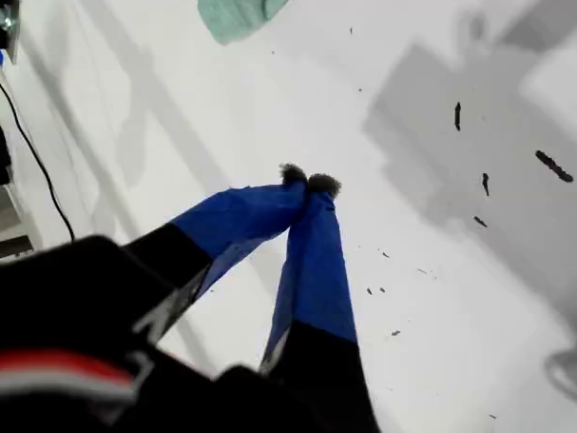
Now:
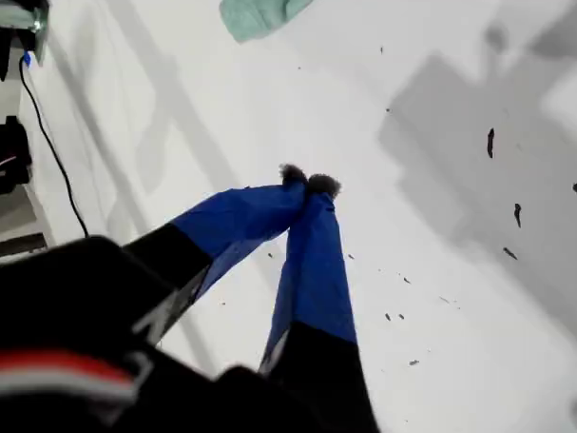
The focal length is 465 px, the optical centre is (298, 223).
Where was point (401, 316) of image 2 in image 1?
[382, 289]
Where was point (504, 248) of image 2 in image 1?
[474, 217]
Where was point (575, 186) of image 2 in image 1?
[537, 152]
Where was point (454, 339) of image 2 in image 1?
[433, 307]
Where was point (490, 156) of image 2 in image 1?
[458, 129]
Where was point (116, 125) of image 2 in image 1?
[95, 120]
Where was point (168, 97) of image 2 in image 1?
[146, 90]
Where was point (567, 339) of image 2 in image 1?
[536, 299]
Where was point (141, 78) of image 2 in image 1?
[117, 72]
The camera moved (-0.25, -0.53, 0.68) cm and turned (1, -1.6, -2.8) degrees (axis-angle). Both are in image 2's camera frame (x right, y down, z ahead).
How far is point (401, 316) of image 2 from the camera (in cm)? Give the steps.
Match in image 1: (382, 289)
Lens distortion: small
With the camera's turn undone = (382, 289) rotated by (-1, 1.6, 2.8) degrees = (392, 302)
Shift in y = 302 - 316 = -14 px
Pixels from centre = 302 - 223 = 79 px
Depth = (focal length * move down - pixels from centre * move ahead) / shift = (465 * (-0.53) - 79 * 0.68) / (-14) = (-246.45 - 53.72) / (-14) = -300.17 / (-14) = 21.4 cm
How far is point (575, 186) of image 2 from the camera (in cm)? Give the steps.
Match in image 1: (537, 152)
Lens distortion: small
With the camera's turn undone = (537, 152) rotated by (-1, 1.6, 2.8) degrees = (556, 171)
Shift in x = 556 - 575 = -19 px
Pixels from centre = 556 - 298 = 258 px
Depth = (focal length * move right - pixels from centre * move ahead) / shift = (465 * (-0.25) - 258 * 0.68) / (-19) = (-116.25 - 175.44) / (-19) = -291.69 / (-19) = 15.4 cm
